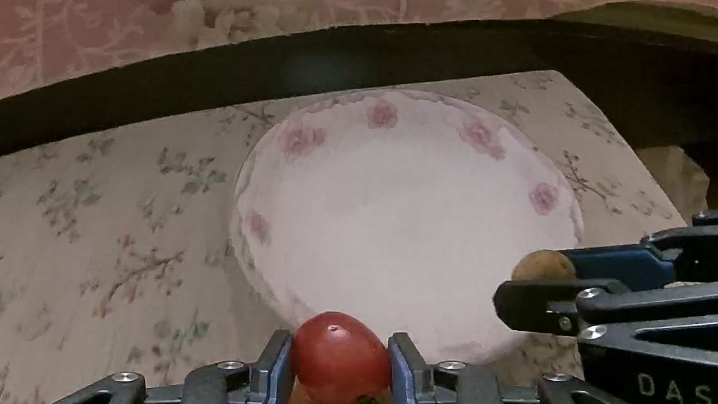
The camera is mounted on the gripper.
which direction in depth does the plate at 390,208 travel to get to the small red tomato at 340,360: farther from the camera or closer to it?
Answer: closer
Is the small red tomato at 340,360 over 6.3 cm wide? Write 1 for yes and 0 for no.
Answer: 0
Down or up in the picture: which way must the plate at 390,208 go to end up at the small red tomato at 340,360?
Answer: down
